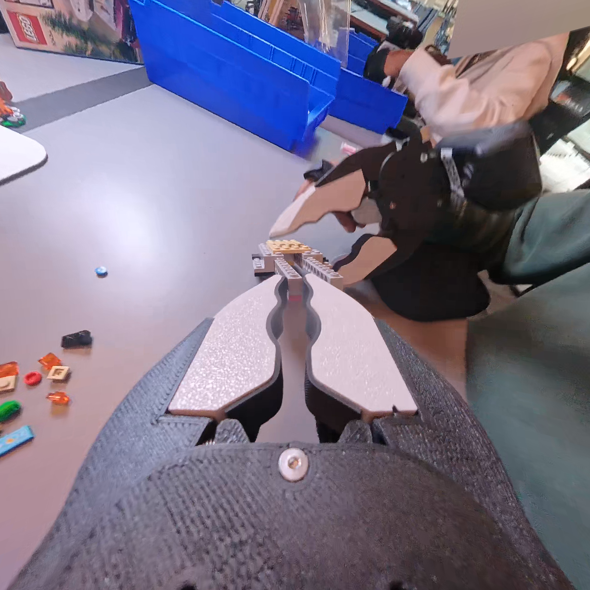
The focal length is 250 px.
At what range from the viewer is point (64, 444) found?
145 millimetres

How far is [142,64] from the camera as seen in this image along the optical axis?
1.441 ft

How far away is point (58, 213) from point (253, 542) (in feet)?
0.998

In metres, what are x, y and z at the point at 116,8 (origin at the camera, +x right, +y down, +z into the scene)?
(-0.271, -0.434, 0.375)

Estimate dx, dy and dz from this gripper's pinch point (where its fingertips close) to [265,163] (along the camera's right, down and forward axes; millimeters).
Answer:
(-46, -194, 239)

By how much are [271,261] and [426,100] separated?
2.139 ft

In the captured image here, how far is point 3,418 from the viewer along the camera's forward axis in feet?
0.461

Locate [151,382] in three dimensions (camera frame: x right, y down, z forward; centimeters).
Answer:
(-4.1, 2.5, 7.0)

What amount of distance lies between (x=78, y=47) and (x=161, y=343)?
51.5cm

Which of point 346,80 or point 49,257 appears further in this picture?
point 346,80

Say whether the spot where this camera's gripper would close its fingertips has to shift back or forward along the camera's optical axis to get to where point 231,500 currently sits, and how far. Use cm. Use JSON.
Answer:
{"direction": "back", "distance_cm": 9.9}

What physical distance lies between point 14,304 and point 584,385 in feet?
1.353

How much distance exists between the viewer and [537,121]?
1.120m

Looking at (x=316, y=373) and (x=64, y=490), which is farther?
(x=64, y=490)

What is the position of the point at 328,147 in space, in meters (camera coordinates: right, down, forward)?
(0.065, -0.288, 0.485)

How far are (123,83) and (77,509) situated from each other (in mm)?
551

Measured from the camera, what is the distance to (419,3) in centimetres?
240.0

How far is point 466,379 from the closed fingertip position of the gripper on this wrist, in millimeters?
245

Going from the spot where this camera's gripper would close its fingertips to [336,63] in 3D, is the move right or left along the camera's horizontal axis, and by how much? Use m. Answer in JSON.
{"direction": "right", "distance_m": 0.079}

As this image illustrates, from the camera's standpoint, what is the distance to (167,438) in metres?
0.058

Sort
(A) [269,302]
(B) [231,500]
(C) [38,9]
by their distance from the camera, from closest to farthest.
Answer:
(B) [231,500], (A) [269,302], (C) [38,9]

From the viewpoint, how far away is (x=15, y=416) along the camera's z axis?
0.477 ft

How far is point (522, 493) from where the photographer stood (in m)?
0.177

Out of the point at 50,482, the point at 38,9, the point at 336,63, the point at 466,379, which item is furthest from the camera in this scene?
the point at 336,63

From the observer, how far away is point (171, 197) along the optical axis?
11.15 inches

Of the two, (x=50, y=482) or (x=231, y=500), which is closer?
(x=231, y=500)

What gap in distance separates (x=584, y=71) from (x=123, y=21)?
1.833 metres
